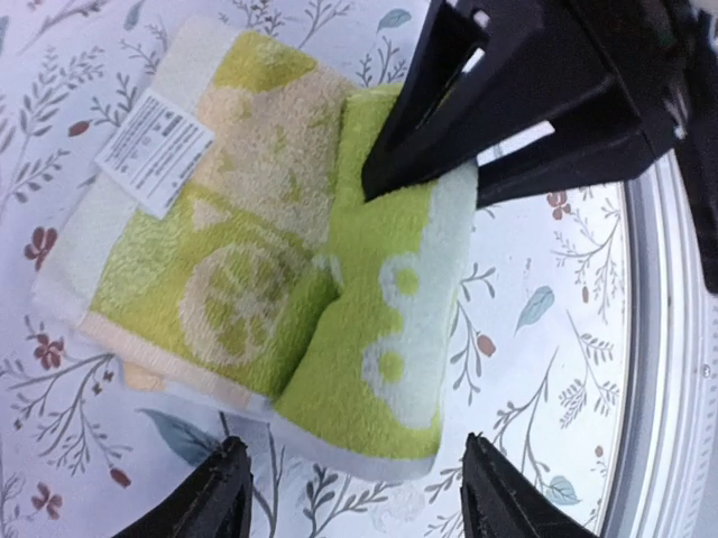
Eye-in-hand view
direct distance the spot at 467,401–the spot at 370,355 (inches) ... 3
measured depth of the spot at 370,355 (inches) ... 3
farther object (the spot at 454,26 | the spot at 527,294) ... spot at 527,294
